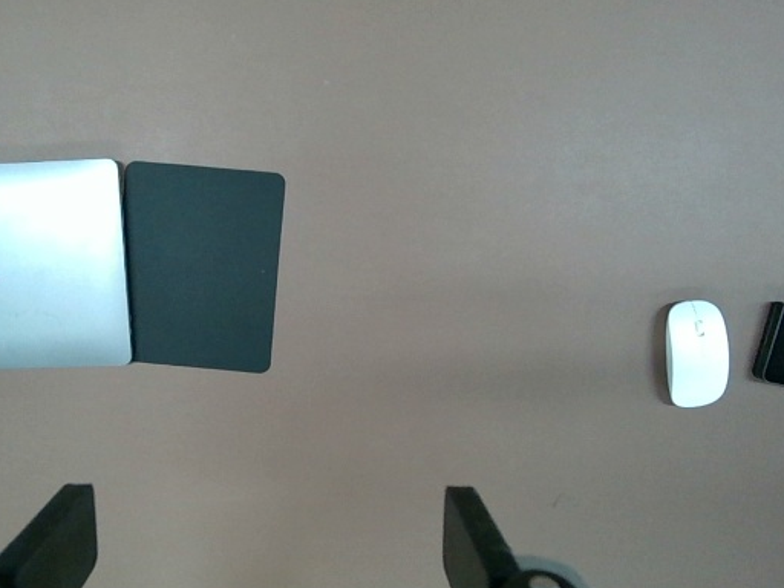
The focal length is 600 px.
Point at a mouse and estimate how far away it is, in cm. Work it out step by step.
Location: (697, 354)
Opposite edges: (694, 300), (699, 405)
Span in the image = √((699 - 694)² + (405 - 300)²) = 105 px
Physical span ≈ 11.1 cm
Depth = focal length · physical span / span in the image = 600 · 11.1 / 105 = 63.4 cm
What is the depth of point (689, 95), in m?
0.59
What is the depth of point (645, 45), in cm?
58.5
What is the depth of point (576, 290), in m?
0.62
